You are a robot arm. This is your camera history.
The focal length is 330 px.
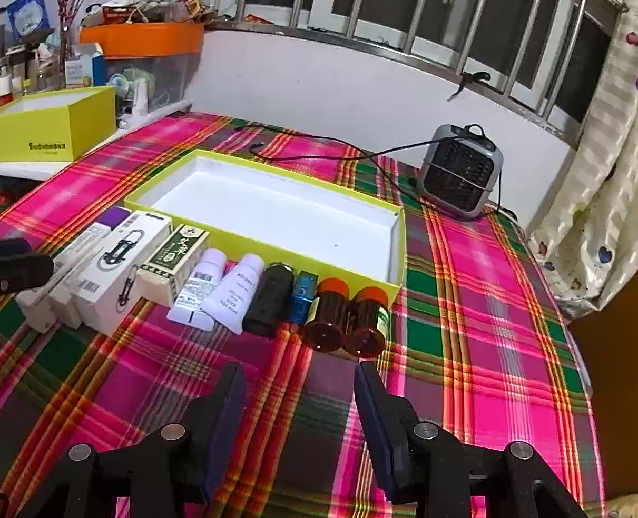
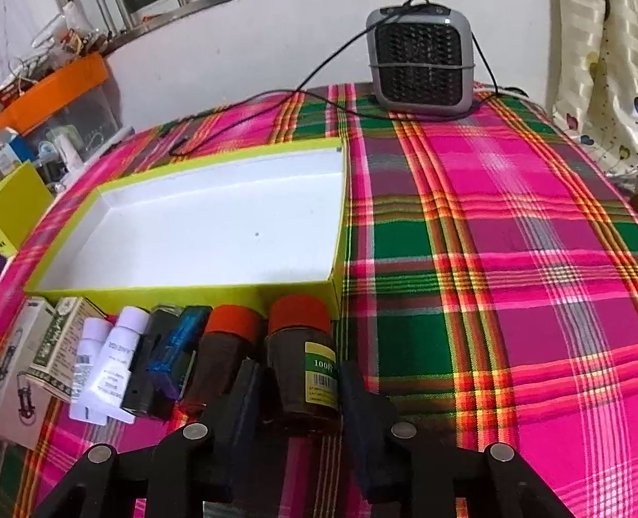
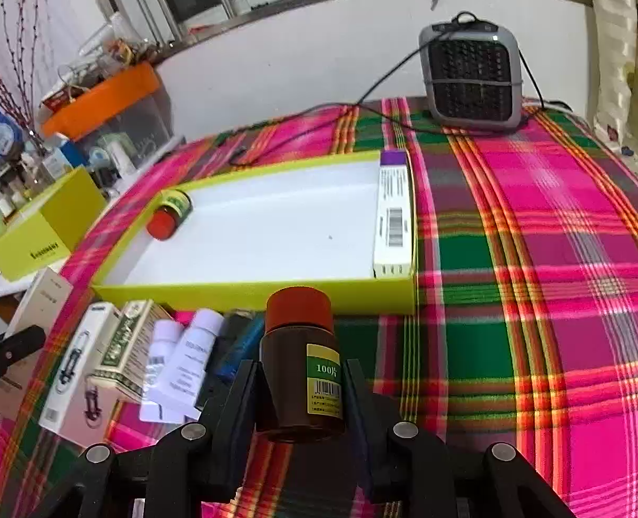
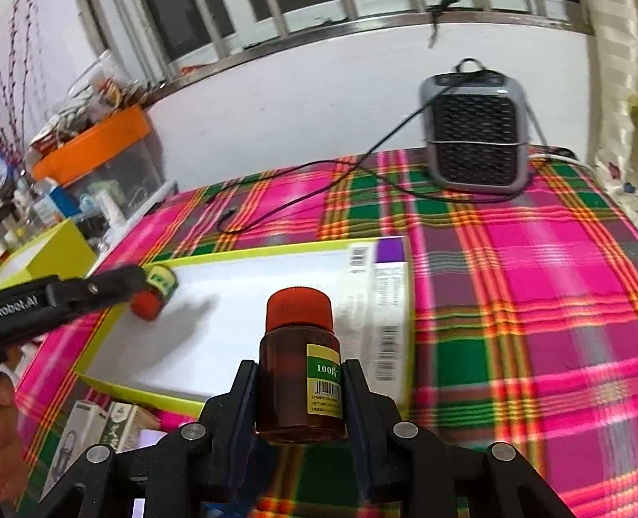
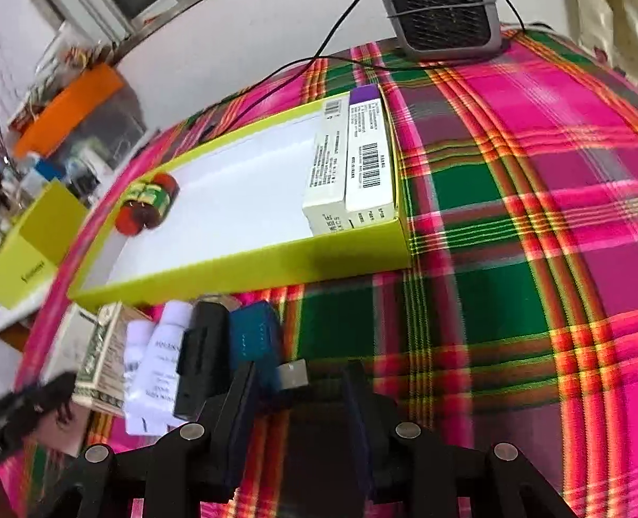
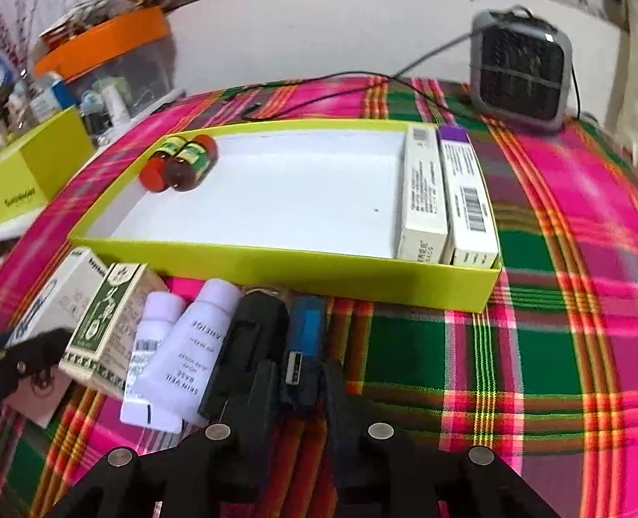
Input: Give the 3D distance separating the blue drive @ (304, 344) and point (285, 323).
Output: about 2.2 cm
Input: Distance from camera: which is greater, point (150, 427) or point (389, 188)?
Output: point (389, 188)
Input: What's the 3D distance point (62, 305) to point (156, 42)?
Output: about 65.9 cm
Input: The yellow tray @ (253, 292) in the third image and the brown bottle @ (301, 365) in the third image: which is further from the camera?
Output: the yellow tray
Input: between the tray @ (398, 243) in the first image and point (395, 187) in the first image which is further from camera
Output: point (395, 187) in the first image
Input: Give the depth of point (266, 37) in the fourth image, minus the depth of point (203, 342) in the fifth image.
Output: 44.6 cm
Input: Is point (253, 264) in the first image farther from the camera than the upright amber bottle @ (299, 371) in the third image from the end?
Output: yes
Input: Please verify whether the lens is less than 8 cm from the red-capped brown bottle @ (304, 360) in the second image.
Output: no
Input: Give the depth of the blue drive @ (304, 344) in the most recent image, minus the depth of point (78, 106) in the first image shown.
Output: -23.6 cm
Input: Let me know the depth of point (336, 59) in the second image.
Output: about 59.3 cm
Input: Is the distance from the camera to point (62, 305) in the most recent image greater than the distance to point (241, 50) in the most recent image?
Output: no
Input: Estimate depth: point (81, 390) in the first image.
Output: about 16.5 cm
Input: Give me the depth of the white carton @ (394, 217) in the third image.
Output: about 19.5 cm
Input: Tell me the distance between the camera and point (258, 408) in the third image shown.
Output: about 9.9 cm
